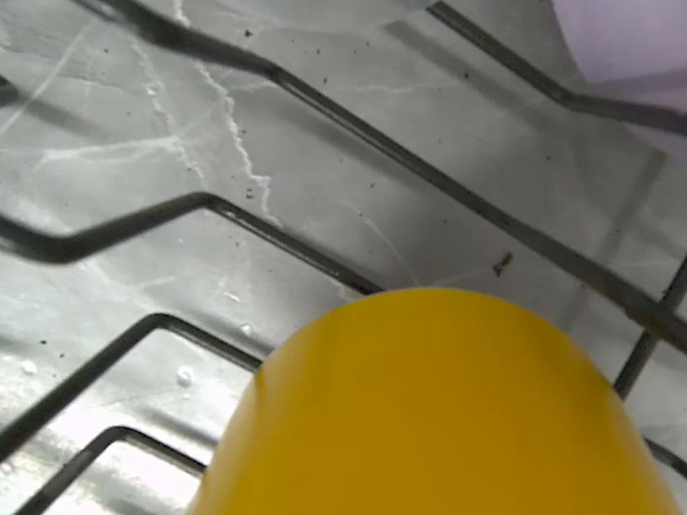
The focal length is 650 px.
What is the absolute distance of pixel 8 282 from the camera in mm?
158

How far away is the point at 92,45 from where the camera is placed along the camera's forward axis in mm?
148

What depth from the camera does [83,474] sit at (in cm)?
16.7

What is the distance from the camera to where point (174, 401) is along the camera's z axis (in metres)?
0.163

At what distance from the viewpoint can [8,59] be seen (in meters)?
0.149

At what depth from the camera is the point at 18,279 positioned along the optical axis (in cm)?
15.8

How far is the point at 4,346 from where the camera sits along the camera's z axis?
0.527 feet

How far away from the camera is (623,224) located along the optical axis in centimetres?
15.3

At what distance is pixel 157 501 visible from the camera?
6.62 inches

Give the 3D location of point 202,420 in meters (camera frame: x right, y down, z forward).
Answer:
(-0.033, 0.038, 0.164)
